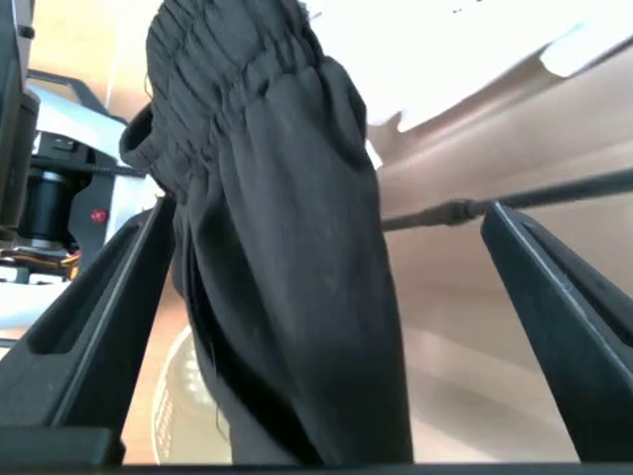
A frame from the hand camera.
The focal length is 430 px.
What distance separates pixel column 50, row 116 from the camera? Tell me briefly. 92.1 centimeters or so.
Pixel column 12, row 313 is how far from the camera? Answer in a sentence. I'd estimate 81.8 centimeters.
depth from camera for pixel column 107, row 127
Answer in a sentence. Its depth is about 98.4 centimeters.
Tell me if pixel column 104, row 193 is nearer to the camera than 41 centimeters. No
Estimate the camera's range to pixel column 48, row 128. Tell me briefly. 91.7 centimeters or so.
Please tell me the depth of pixel column 54, row 177 as seen from the camera. Answer in a sentence. It's roughly 92.9 centimeters from the lens.
i need the depth for pixel column 115, row 198
Tell me briefly. Looks like 96.1 centimeters.
How far are pixel column 107, row 127 and pixel column 48, row 128 from each other? Tell me briefly. Around 12.6 centimeters.
